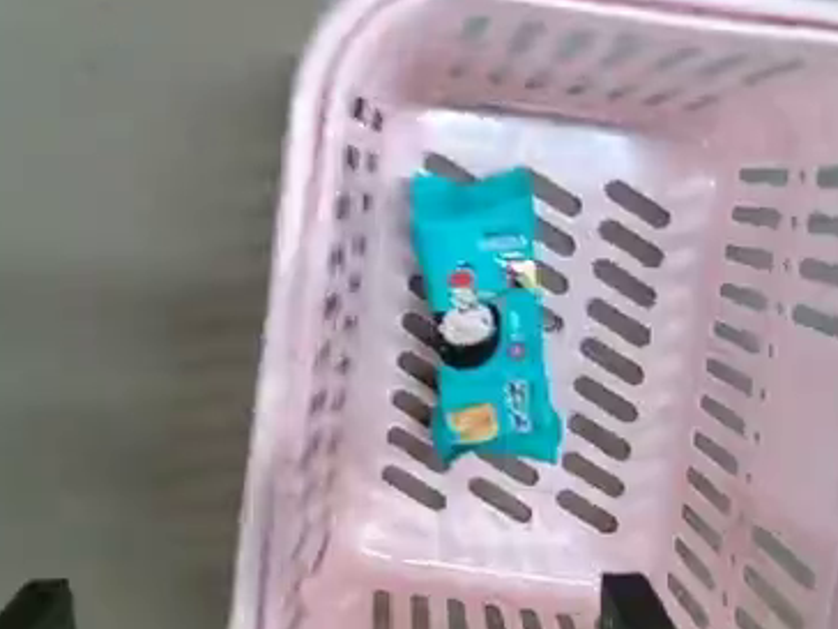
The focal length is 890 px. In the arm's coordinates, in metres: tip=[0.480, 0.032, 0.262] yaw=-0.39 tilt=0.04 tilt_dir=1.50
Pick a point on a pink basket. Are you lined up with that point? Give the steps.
Pink basket: at (756, 162)
Spot straight below the gripper: (384, 342)
Gap right in the image ≈ 0.156 m
Gap up in the image ≈ 0.079 m
Image right, in the arm's axes = (cos(yaw), sin(yaw)) = (cos(-0.39), sin(-0.39)) = (0.925, -0.380)
Image up, in the arm's axes = (-sin(yaw), cos(yaw)) = (0.380, 0.925)
Move = gap right × image right + gap up × image up = 0.156 × (0.925, -0.380) + 0.079 × (0.380, 0.925) = (0.174, 0.014) m
New position = tip + move = (0.480, 0.032) + (0.174, 0.014) = (0.654, 0.046) m
Length of the move = √(0.174² + 0.014²) = 0.175 m
Lined up (within 0.02 m)? 0.175 ≥ 0.02, so no
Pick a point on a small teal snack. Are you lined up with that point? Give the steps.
Small teal snack: at (470, 229)
Spot straight below the gripper: (384, 342)
Gap right in the image ≈ 0.038 m
Gap up in the image ≈ 0.052 m
Image right, in the arm's axes = (cos(yaw), sin(yaw)) = (cos(-0.39), sin(-0.39)) = (0.925, -0.380)
Image up, in the arm's axes = (-sin(yaw), cos(yaw)) = (0.380, 0.925)
Move = gap right × image right + gap up × image up = 0.038 × (0.925, -0.380) + 0.052 × (0.380, 0.925) = (0.055, 0.034) m
New position = tip + move = (0.480, 0.032) + (0.055, 0.034) = (0.535, 0.066) m
Length of the move = √(0.055² + 0.034²) = 0.065 m
Lined up (within 0.02 m)? 0.065 ≥ 0.02, so no
